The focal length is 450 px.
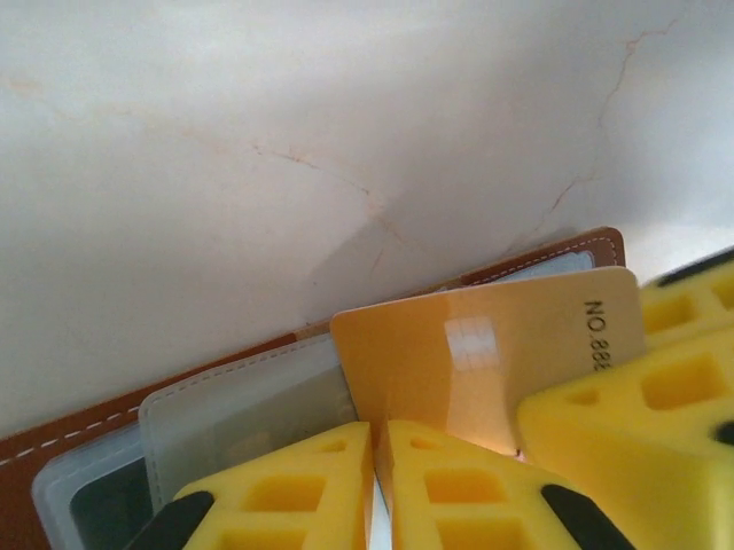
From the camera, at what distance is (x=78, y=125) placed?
7.2 cm

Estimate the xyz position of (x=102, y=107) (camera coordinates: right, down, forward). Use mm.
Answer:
(-44, -28, 74)

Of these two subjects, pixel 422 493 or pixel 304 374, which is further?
pixel 304 374

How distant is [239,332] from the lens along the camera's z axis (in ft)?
0.287

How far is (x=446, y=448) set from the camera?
2.97 inches

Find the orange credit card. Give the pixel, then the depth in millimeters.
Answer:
(482, 355), 84 millimeters

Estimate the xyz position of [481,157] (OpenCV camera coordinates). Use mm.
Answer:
(29, -30, 114)

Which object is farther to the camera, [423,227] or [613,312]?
[423,227]

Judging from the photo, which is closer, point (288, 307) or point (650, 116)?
point (288, 307)

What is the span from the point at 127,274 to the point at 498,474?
69mm

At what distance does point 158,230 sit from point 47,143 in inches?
0.82

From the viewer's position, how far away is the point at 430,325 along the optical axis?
0.274 feet

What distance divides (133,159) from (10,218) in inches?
0.79

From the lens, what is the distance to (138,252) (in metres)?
0.078

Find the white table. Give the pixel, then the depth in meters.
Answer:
[287, 115], 0.089 meters

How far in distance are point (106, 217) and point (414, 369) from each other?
0.200 feet

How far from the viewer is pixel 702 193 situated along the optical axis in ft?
0.555

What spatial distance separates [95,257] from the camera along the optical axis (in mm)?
75

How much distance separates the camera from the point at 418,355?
0.086 metres
